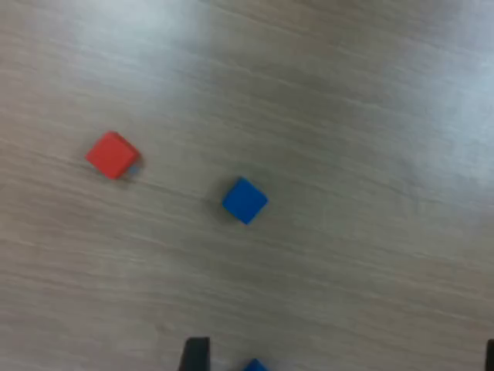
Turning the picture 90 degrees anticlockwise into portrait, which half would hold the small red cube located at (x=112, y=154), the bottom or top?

Bottom.

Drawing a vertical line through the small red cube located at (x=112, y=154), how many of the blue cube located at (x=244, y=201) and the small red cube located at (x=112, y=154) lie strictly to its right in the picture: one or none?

One.

